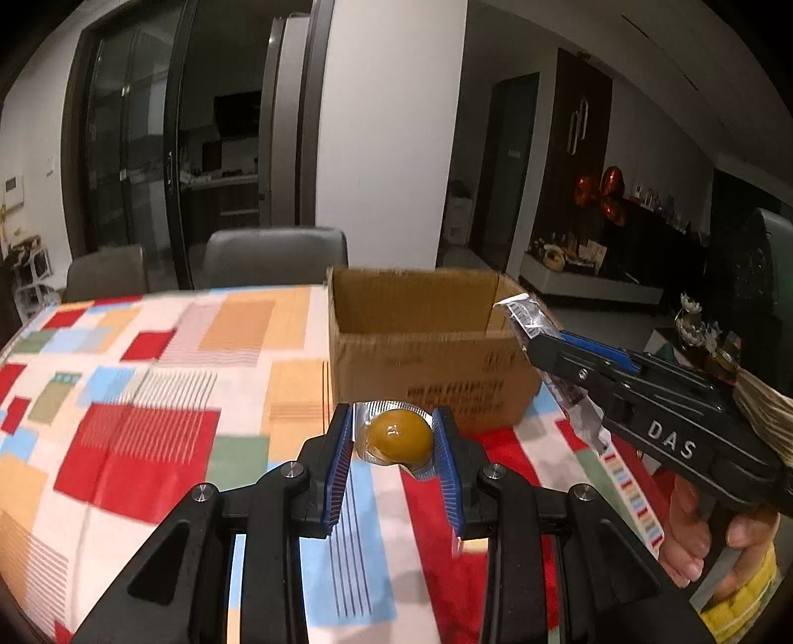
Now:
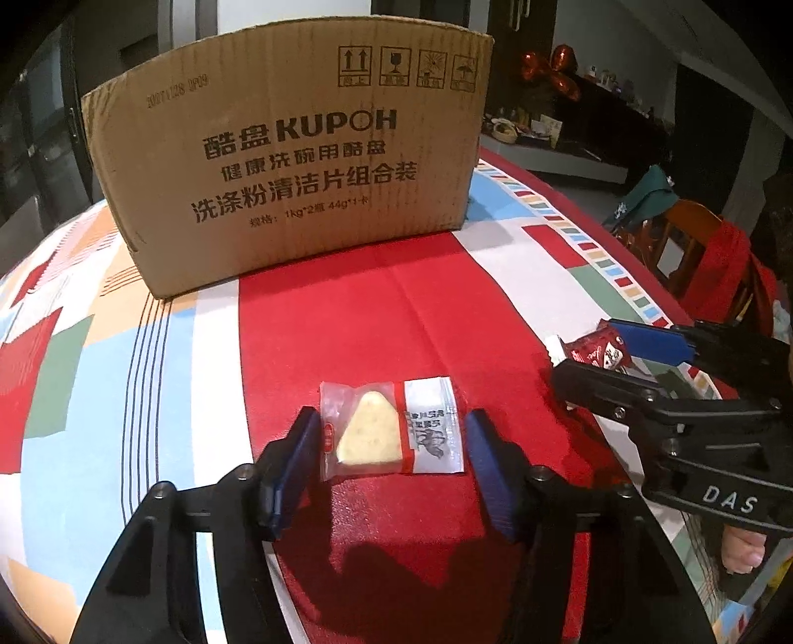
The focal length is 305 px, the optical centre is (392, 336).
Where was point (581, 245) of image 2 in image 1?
hidden
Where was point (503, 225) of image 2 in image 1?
[543, 420]
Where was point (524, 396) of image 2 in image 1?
hidden
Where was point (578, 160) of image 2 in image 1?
[618, 285]
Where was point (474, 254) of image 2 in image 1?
[523, 444]
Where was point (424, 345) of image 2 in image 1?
hidden
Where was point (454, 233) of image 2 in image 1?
[514, 427]
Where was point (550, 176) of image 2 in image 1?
[592, 302]
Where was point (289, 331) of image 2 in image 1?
[430, 485]
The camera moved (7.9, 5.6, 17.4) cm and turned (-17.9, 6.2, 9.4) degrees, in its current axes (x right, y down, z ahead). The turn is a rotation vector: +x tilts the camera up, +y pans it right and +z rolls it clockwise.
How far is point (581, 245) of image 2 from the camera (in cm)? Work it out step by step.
Same point in image 1: hidden, so can't triangulate
Depth ≈ 23.4 cm
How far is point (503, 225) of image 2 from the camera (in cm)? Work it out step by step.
Same point in image 1: (543, 420)
Lens distortion: too large to triangulate
Depth ≈ 24.0 cm
